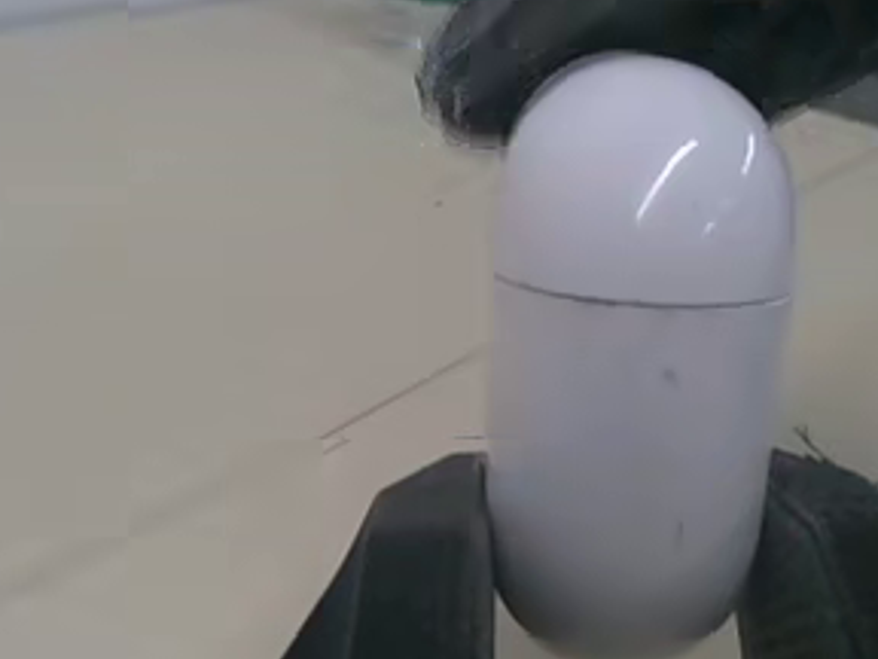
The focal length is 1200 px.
**Question:** To grasp the rounded lid, what opening width is needed?
**Answer:** 2.0 centimeters

**Question:** If I'm looking through this camera, how far away is the rounded lid?
**Answer:** 7.9 centimeters

